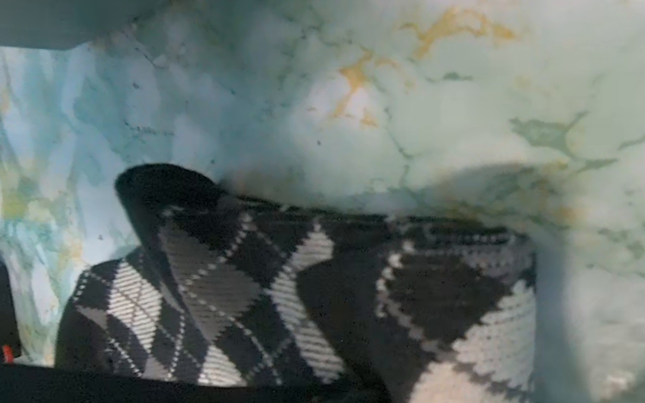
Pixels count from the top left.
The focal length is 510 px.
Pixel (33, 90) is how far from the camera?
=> 343 millimetres
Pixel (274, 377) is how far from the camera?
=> 159 millimetres
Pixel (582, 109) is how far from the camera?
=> 83 millimetres
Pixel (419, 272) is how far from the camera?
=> 87 millimetres
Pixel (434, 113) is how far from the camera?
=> 112 millimetres
